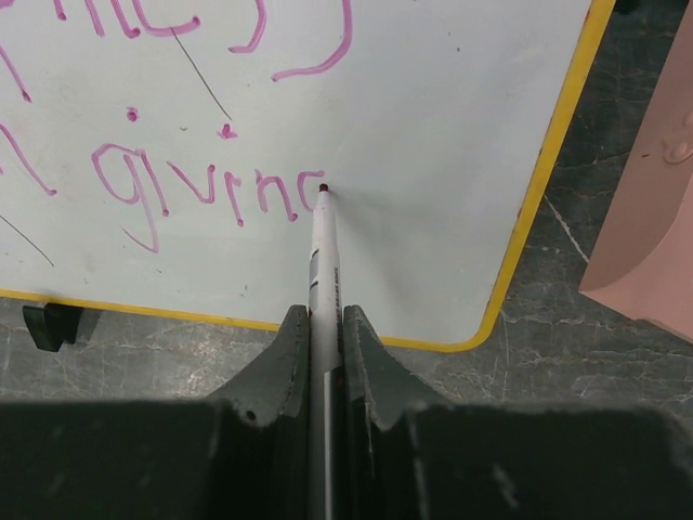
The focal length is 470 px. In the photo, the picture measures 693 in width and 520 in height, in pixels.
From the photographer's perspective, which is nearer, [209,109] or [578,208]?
[209,109]

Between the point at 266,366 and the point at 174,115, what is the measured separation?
0.405 ft

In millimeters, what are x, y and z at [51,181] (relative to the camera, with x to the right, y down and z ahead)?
(-133, -35, 206)

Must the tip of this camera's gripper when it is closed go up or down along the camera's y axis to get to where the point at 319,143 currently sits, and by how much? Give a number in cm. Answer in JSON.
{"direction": "up", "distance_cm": 6.1}

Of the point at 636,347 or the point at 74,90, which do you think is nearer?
the point at 74,90

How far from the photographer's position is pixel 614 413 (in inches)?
1.36

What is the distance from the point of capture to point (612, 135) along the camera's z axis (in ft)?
0.911

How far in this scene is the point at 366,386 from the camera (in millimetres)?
85

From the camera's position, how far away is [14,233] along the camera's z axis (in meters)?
0.231

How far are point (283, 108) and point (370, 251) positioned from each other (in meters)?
0.072

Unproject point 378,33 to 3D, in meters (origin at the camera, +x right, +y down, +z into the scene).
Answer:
(0.010, -0.072, 0.147)

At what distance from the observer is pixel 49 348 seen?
25.9cm

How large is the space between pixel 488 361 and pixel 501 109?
15.5cm

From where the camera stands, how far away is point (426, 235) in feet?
0.645

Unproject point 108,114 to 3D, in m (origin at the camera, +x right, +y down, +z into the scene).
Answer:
(-0.093, -0.057, 0.180)

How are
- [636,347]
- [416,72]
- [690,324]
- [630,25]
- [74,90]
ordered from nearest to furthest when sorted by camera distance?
[416,72] < [74,90] < [690,324] < [636,347] < [630,25]

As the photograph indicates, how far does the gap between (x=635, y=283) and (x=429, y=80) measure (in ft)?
0.396

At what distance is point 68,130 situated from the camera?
0.187 meters

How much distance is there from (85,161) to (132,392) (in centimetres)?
14.5

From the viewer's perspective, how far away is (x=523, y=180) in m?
0.173

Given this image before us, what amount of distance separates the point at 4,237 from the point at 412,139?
8.34 inches

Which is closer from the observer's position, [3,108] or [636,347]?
[3,108]

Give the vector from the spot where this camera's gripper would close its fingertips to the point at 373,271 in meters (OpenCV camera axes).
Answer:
(0.017, -0.013, 0.065)

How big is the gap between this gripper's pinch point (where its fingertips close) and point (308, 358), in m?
0.040

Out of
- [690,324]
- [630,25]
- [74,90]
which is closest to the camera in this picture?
[74,90]

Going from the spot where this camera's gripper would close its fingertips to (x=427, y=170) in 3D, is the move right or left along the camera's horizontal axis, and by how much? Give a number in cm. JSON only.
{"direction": "right", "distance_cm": 3.5}

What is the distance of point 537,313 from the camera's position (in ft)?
0.878
